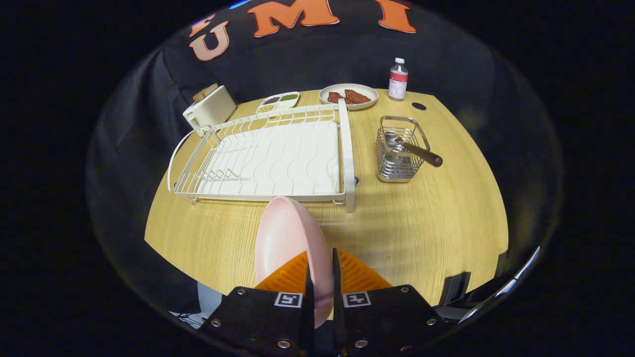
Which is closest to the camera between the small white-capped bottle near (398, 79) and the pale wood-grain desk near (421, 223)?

I'd say the pale wood-grain desk.

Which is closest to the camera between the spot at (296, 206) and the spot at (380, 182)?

I'd say the spot at (296, 206).

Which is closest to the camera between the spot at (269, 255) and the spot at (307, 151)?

I'd say the spot at (269, 255).

